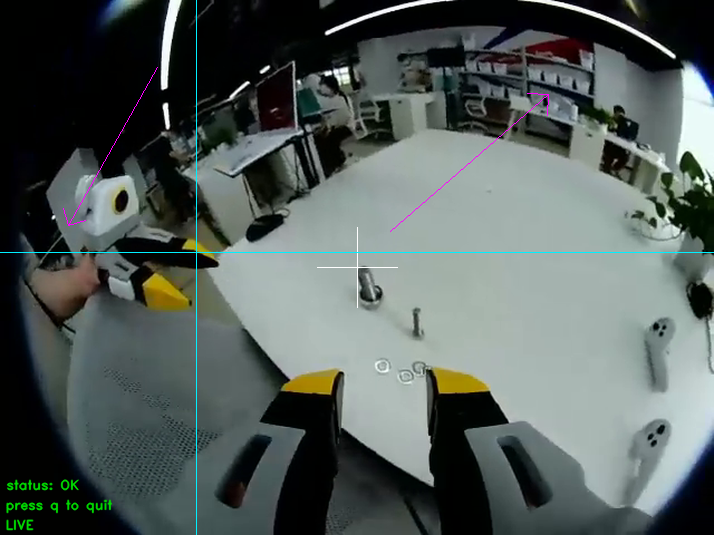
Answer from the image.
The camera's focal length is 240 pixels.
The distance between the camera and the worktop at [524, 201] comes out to 0.49 m.
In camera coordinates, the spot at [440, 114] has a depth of 3.11 m.
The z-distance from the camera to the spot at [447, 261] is 0.39 m.
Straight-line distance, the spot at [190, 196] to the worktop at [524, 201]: 4.14 m.
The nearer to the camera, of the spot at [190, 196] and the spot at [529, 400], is the spot at [529, 400].
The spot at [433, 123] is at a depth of 3.22 m.
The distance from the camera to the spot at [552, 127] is 2.94 m.
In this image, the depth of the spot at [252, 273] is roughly 0.45 m.
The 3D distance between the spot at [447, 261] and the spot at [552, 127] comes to 4.91 m.
